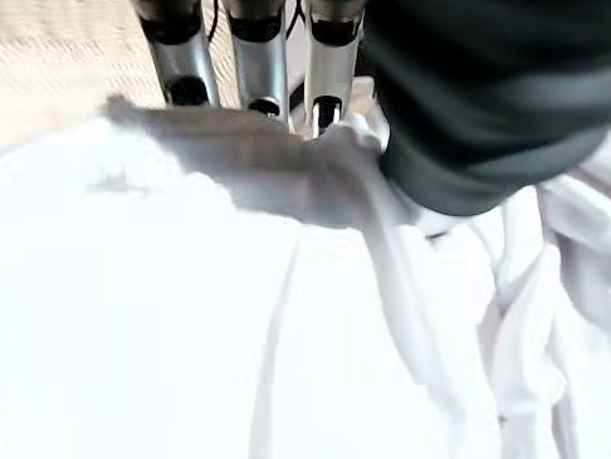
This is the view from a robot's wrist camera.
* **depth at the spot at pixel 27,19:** 0.258 metres
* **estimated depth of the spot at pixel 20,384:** 0.073 metres
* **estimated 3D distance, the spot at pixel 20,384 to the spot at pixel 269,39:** 0.109 metres
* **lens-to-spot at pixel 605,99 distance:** 0.064 metres
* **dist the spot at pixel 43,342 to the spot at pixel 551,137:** 0.106 metres
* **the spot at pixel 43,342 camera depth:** 0.079 metres
